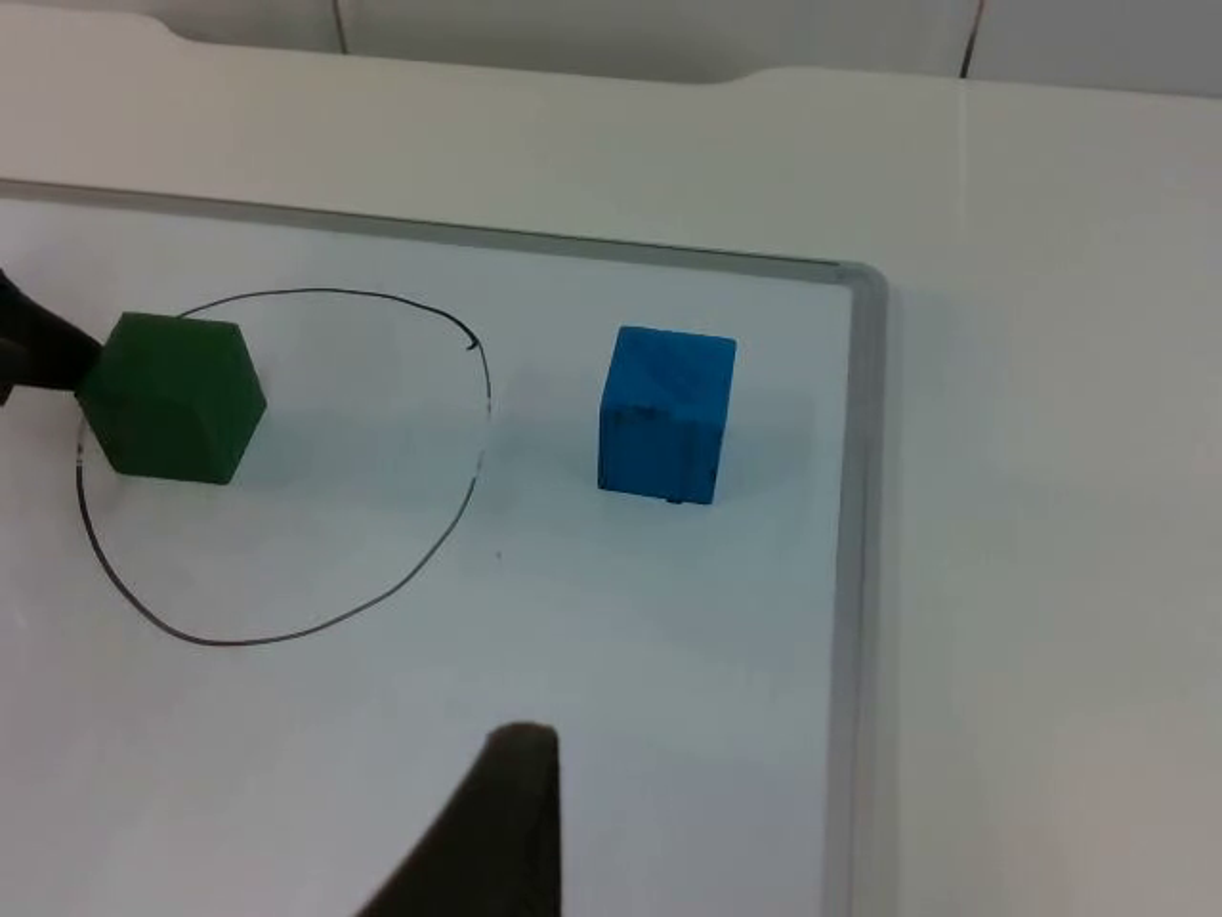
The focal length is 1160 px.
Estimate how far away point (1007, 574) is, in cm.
47.3
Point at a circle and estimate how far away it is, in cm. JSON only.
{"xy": [459, 499], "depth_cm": 49.4}
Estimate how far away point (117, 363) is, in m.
0.471
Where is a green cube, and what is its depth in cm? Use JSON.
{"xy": [170, 400], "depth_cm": 45.9}
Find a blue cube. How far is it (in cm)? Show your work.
Location: (667, 411)
Edge pixels: (650, 495), (676, 333)
Size in pixels = √((676 − 650)² + (495 − 333)²) = 164 px
Actual size ≈ 6.9 cm
Distance = focal length × actual size ÷ size in pixels = 1160 × 6.9 ÷ 164 = 48.8 cm
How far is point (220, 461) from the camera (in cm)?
48.6
